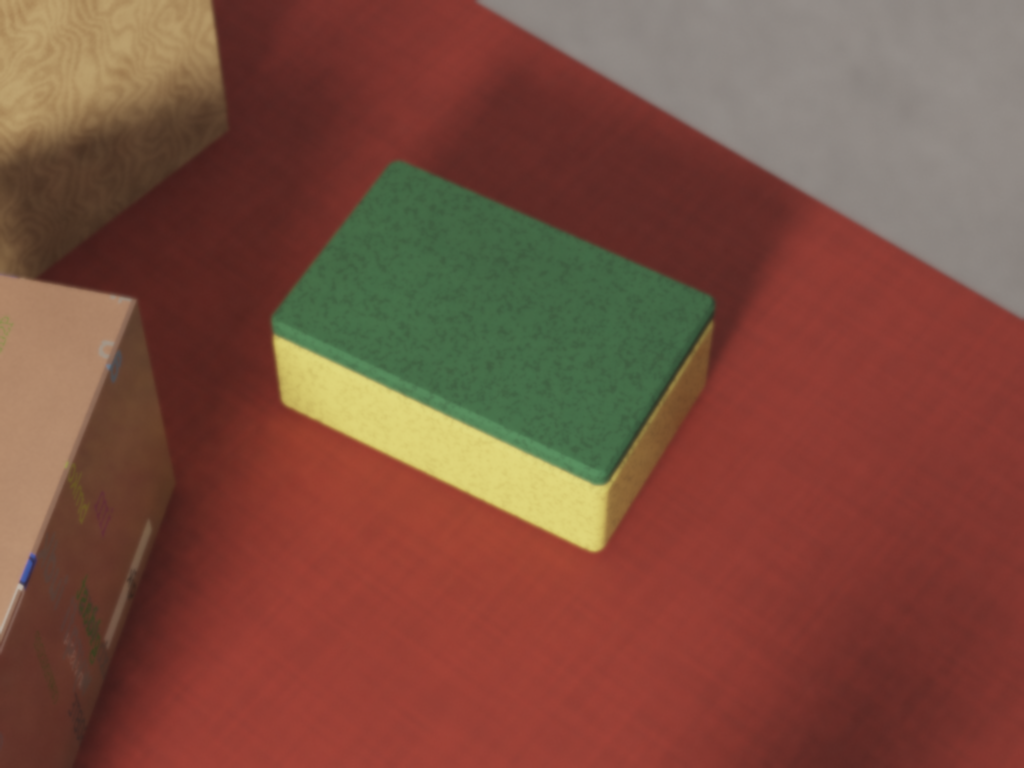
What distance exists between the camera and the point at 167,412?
21.87 inches

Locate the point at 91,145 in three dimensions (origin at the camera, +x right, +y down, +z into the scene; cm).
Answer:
(-10.3, -5.8, 56.5)

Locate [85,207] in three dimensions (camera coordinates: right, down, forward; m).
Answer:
(-0.107, -0.044, 0.578)

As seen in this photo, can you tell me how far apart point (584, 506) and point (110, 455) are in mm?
106

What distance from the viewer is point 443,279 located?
1.757ft

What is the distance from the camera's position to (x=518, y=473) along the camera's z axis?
522mm

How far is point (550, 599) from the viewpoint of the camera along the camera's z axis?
527 mm

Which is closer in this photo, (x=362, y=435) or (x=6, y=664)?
(x=6, y=664)

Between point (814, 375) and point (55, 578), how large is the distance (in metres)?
0.197

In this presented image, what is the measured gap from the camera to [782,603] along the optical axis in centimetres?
52.6

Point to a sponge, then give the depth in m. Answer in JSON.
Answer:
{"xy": [494, 352], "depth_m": 0.524}

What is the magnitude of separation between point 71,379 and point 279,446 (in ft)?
0.286

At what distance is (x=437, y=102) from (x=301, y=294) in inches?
3.97

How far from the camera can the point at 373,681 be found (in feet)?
1.688

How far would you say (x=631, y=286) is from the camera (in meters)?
0.535

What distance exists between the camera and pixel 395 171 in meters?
0.554

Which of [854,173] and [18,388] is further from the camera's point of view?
[854,173]

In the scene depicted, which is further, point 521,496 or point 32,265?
point 32,265
